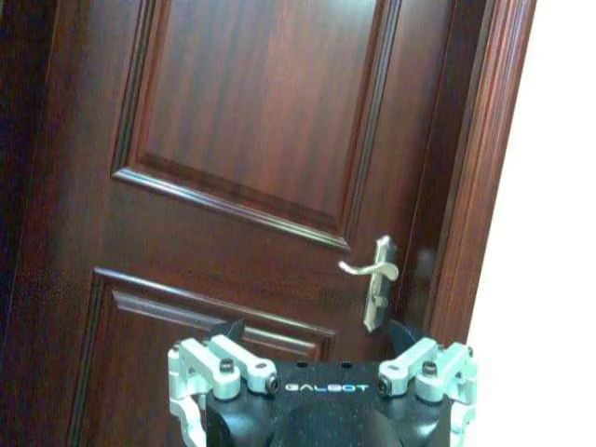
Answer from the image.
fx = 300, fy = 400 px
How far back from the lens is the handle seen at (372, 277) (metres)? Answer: 0.598
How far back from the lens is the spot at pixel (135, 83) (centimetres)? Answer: 51.6
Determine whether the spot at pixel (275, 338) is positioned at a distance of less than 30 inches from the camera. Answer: yes
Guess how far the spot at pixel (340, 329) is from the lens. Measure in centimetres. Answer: 60.2
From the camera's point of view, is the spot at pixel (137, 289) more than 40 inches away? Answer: no
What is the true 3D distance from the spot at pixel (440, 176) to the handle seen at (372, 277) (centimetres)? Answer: 19.0
